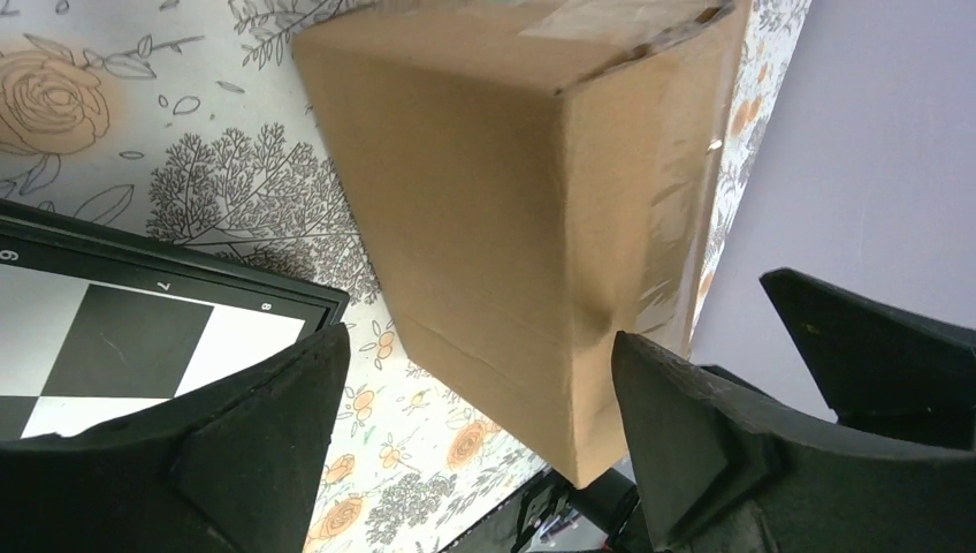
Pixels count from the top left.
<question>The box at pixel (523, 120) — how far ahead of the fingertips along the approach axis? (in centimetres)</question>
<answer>1.5 cm</answer>
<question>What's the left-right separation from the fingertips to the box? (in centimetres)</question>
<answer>Right by 0.9 cm</answer>
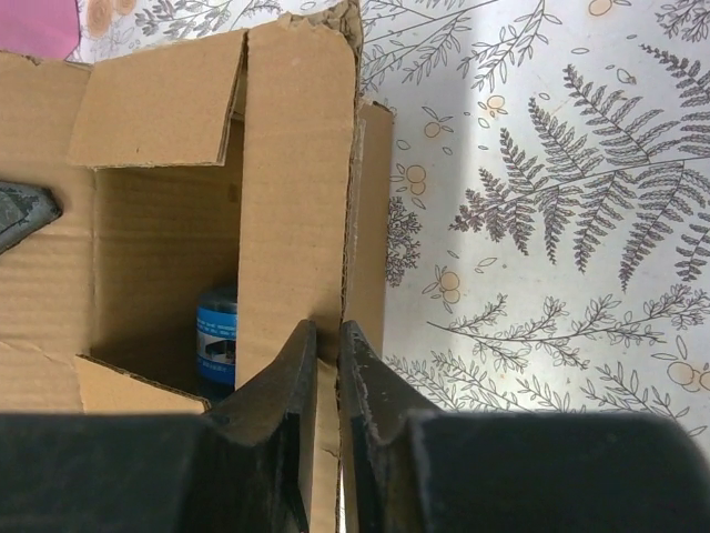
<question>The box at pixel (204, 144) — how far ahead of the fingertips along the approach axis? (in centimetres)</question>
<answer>5.5 cm</answer>
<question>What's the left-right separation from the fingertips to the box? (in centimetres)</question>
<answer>Left by 4.2 cm</answer>
